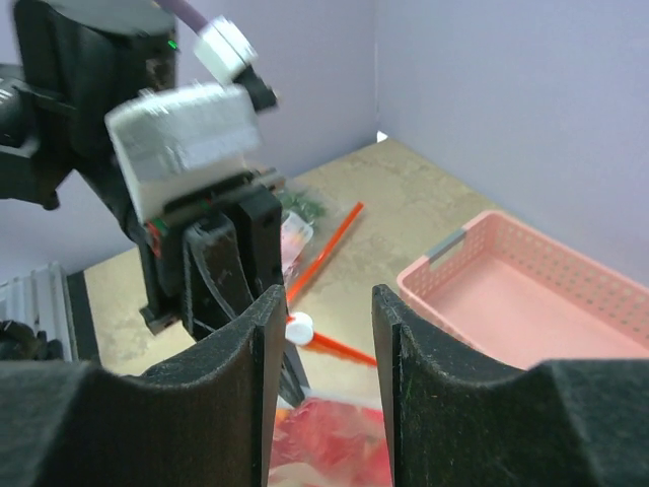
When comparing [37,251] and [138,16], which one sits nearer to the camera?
[138,16]

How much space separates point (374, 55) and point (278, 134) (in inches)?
10.63

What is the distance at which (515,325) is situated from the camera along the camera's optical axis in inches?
21.57

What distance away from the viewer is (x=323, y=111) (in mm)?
859

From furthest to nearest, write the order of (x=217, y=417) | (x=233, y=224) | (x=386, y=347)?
(x=233, y=224)
(x=386, y=347)
(x=217, y=417)

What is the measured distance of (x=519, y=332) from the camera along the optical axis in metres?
0.539

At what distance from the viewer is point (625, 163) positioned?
517 millimetres

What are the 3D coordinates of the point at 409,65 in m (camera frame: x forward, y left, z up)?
(0.789, -0.155, 0.365)

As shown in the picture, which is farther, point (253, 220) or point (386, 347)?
point (253, 220)

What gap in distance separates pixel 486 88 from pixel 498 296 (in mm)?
344

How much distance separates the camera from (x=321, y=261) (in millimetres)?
659

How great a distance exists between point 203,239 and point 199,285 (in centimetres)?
3.9

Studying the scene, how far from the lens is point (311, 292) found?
63.2cm

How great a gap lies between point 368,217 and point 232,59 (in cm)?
60.3

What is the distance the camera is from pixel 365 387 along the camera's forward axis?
1.677 feet

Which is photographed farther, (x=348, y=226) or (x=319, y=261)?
(x=348, y=226)

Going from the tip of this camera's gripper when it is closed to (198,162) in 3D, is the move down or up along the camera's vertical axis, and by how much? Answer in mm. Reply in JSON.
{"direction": "up", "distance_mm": 46}

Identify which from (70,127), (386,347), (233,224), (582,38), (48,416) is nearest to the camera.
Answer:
(48,416)

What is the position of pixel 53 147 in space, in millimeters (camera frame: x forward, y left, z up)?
(222, 157, 57)

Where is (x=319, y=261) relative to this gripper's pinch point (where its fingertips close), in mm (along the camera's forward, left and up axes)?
(506, 17, -4)

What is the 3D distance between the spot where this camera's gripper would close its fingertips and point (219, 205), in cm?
7.4

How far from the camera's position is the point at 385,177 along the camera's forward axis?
83.0 cm

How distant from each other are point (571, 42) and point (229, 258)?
55.5 cm

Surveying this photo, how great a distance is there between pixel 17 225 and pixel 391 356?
79.3 centimetres

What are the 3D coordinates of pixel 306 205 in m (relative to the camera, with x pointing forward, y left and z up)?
(0.700, 0.043, 0.076)

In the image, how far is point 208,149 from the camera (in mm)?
141

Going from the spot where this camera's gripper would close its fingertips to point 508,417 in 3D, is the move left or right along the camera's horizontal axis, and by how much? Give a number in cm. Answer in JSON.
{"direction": "right", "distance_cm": 2.0}
